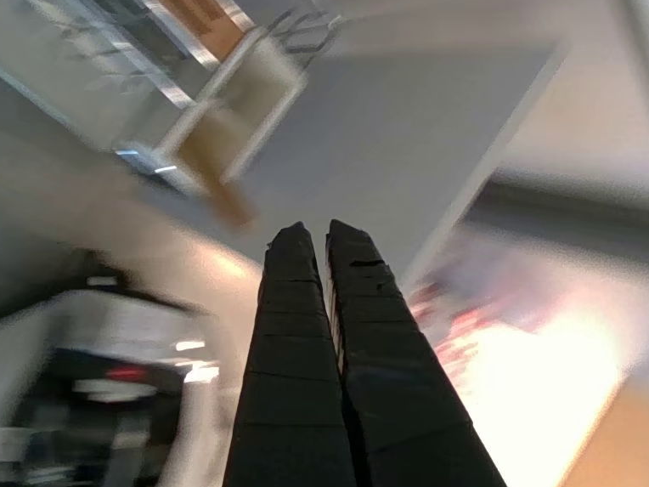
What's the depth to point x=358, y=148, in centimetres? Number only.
56.9

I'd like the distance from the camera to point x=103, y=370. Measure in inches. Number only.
34.0

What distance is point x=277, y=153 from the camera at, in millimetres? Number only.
658

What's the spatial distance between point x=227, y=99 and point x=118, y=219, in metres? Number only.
0.590

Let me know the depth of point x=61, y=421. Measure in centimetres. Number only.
88.2

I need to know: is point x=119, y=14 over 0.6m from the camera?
no

